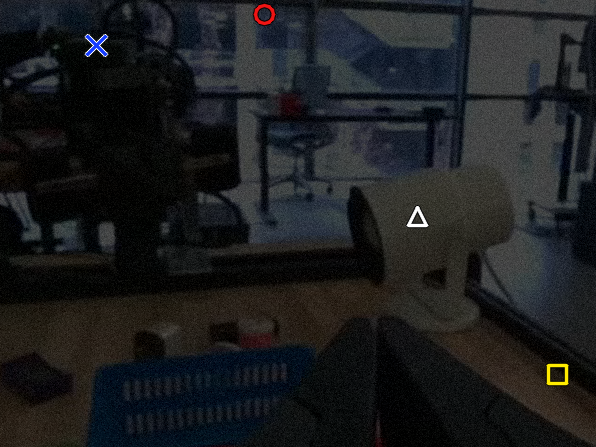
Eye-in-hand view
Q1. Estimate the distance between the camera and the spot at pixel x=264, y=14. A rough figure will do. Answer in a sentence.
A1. The spot at pixel x=264, y=14 lies at roughly 4.34 m from the camera.

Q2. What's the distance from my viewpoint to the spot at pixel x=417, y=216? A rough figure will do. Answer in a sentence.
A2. In camera coordinates, the spot at pixel x=417, y=216 has a depth of 0.59 m.

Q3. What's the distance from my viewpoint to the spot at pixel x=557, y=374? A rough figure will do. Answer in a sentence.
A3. The camera sees the spot at pixel x=557, y=374 at a depth of 0.52 m.

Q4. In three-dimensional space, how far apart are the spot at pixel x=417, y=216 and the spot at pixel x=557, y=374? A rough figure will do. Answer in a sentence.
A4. The distance of the spot at pixel x=417, y=216 from the spot at pixel x=557, y=374 is about 0.19 m.

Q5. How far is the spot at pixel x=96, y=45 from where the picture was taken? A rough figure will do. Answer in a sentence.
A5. The camera is separated from the spot at pixel x=96, y=45 by 0.57 m.

